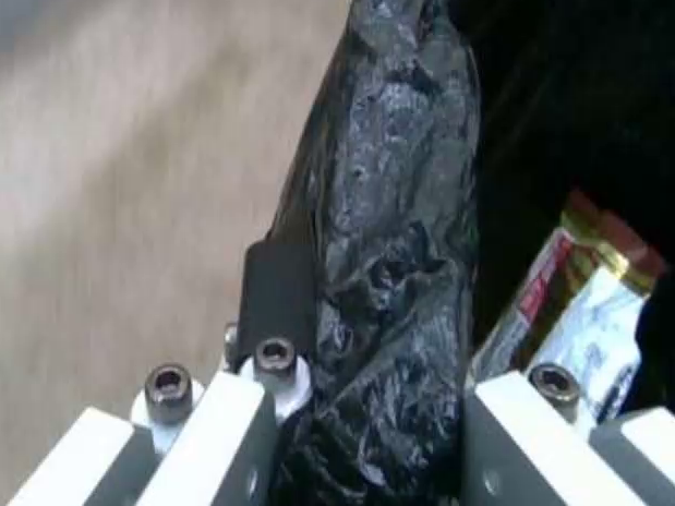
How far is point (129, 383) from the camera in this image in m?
0.398

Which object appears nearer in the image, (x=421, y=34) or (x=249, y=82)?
(x=421, y=34)

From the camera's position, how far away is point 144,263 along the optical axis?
17.50 inches

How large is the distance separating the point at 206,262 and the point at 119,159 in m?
0.113

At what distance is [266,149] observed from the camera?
54.6 centimetres

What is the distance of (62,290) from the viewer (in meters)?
0.409

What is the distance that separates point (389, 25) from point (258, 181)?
408mm

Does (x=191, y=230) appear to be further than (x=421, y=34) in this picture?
Yes

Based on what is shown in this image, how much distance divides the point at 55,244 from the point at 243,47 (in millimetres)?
277

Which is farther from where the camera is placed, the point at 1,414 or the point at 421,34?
the point at 1,414

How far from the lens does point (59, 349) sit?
0.390 m

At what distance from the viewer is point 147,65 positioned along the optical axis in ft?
1.766

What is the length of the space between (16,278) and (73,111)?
5.64 inches

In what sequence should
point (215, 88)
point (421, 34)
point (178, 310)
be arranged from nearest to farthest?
point (421, 34)
point (178, 310)
point (215, 88)

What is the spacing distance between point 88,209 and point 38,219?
0.134ft

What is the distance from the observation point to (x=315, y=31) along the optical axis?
65.5cm

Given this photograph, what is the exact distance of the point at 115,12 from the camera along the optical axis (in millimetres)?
554

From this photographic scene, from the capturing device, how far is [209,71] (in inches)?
22.27

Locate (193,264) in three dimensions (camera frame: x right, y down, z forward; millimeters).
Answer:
(-127, 7, 461)

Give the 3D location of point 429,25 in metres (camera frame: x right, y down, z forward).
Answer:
(0.021, -0.041, 0.129)

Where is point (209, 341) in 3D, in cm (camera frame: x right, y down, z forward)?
(-10.6, 5.5, 43.6)

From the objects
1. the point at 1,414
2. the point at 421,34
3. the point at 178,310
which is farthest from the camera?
the point at 178,310

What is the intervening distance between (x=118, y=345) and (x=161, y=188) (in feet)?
0.410
